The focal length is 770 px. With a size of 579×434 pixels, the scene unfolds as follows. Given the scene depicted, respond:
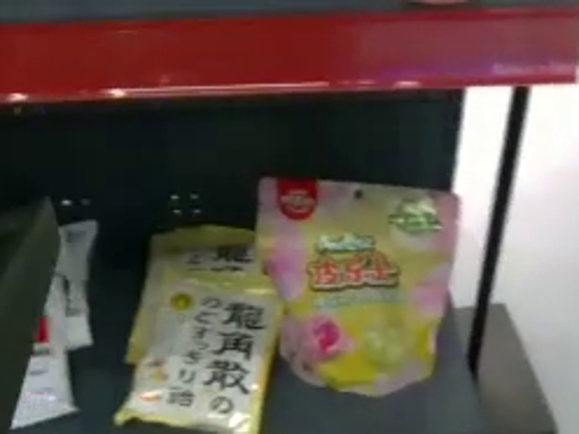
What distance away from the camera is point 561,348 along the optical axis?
1394mm

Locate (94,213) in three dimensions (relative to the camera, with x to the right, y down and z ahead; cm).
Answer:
(-22.1, -0.1, 88.0)

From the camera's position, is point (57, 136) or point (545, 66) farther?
point (57, 136)

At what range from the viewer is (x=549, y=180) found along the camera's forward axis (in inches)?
67.70

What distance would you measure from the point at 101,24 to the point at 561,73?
0.243 m

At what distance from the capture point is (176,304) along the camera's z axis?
77.9 cm

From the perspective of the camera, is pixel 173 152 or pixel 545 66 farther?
pixel 173 152

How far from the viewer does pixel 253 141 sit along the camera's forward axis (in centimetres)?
82.4

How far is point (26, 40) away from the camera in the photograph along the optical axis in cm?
40.7

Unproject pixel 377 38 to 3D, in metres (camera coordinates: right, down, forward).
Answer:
(0.046, -0.092, 0.404)

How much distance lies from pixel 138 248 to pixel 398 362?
343 millimetres

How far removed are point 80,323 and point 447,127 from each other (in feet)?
1.407

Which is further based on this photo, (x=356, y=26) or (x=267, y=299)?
(x=267, y=299)

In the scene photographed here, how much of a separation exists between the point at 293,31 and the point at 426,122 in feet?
1.427

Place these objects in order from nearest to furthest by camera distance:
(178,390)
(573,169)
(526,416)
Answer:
(178,390), (526,416), (573,169)

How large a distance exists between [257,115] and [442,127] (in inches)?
7.68

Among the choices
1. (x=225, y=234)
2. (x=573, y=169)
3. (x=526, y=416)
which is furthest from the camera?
(x=573, y=169)

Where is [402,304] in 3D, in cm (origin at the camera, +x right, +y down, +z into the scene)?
(10.0, 7.8, 66.4)

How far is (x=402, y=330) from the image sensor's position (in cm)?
68.0

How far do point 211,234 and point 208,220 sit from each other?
2.3 cm

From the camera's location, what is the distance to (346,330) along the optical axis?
26.97 inches

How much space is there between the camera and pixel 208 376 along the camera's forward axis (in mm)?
715

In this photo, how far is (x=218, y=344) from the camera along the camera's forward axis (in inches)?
29.24
